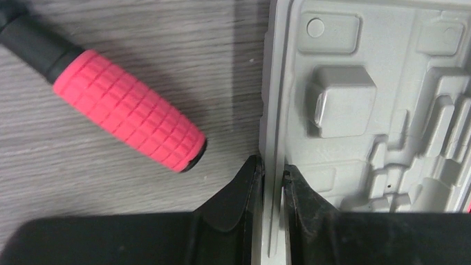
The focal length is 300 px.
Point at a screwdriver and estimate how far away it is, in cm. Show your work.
Pixel: (123, 106)
Opposite edges: (72, 106), (105, 58)
Size in the image = √((105 - 72)² + (106 - 58)²) = 58 px
True size ≈ 2.0 cm
Distance = focal length × true size / size in the image = 300 × 2.0 / 58 = 10.3 cm
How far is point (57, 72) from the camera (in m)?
0.096
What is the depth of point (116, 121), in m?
0.104
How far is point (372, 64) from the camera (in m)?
0.139
